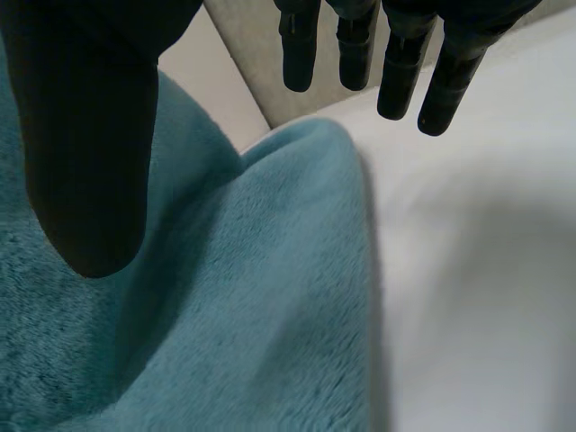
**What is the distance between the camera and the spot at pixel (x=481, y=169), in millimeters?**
311 mm

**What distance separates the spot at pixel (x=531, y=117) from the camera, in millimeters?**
335 mm

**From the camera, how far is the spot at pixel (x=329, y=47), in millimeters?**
716 mm

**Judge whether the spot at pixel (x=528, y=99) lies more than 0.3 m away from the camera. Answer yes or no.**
Yes

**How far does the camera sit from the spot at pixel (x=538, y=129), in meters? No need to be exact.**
0.31 m

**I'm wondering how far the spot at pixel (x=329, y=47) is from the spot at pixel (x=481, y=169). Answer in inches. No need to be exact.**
20 in

